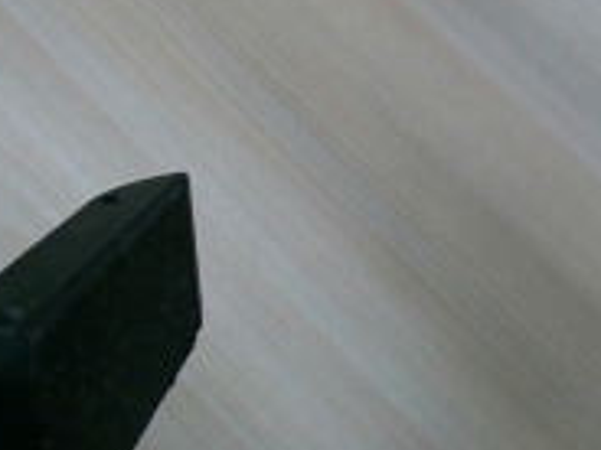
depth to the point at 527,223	0.18 m
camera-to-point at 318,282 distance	0.19 m
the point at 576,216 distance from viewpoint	0.18 m
